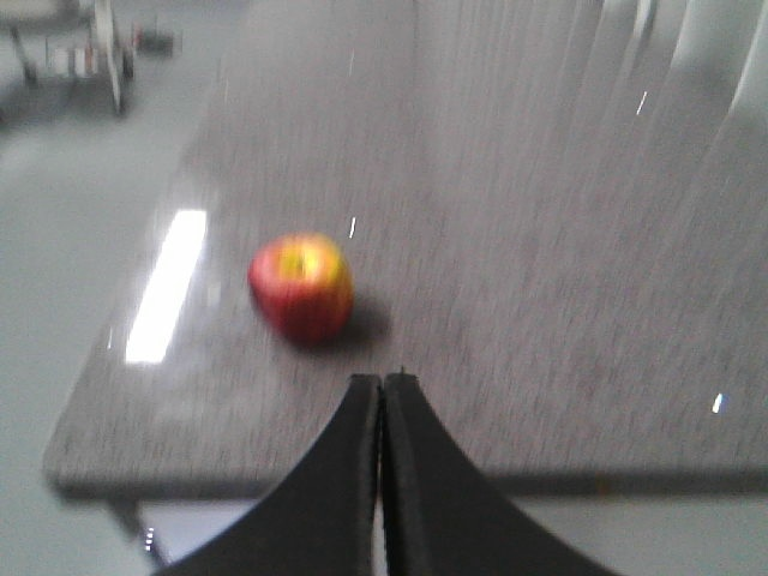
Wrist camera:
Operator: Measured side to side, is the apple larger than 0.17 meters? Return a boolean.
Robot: False
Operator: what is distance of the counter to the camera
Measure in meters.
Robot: Estimated at 0.599 meters.
